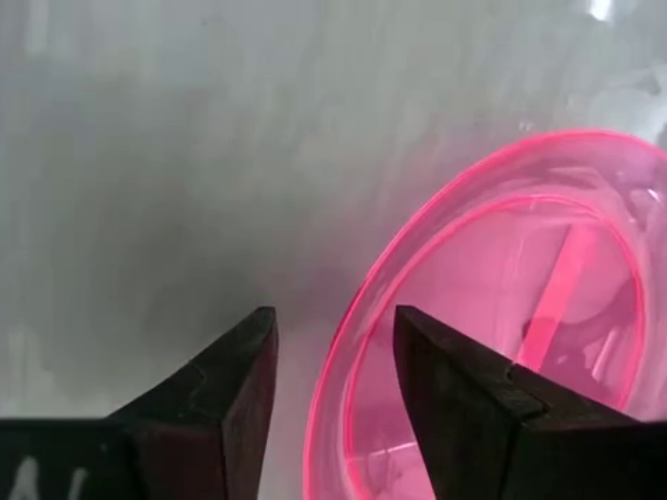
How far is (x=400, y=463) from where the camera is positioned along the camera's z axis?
0.470ft

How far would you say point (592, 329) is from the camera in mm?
168

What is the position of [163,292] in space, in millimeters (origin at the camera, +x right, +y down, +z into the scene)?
(-40, 10, 103)

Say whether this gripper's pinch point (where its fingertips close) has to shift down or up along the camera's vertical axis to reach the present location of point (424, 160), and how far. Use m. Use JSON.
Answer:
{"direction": "up", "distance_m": 0.044}

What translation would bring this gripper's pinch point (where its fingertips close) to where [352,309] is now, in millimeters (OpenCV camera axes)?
(3, -4, 13)

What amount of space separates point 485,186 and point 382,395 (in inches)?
2.68

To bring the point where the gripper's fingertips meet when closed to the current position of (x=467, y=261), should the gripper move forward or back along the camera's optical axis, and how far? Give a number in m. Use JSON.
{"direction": "forward", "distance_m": 0.027}

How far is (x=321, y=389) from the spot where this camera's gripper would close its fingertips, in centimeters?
2.5

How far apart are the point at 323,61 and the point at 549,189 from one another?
83mm

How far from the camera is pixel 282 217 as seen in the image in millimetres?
109

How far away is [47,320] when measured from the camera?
94 millimetres

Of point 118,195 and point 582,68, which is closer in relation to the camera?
point 118,195

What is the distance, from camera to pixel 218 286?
10.7 cm

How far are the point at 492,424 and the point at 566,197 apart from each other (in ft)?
0.346

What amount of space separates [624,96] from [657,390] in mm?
120

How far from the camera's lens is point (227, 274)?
0.352ft

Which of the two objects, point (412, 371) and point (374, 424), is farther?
point (374, 424)

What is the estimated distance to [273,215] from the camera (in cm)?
10.8

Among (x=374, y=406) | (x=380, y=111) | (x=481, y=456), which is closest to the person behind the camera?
(x=481, y=456)

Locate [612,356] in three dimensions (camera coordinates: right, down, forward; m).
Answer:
(0.104, 0.040, 0.175)

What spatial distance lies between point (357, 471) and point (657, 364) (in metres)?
0.134

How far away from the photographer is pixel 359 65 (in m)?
0.110

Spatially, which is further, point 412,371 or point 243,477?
point 412,371

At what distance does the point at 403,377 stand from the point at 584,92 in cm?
10.4

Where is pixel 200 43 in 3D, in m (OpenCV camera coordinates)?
(-0.029, -0.045, 0.095)

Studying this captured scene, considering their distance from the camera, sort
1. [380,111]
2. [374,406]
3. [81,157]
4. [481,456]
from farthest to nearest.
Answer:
[374,406]
[380,111]
[81,157]
[481,456]

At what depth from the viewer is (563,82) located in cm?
13.7
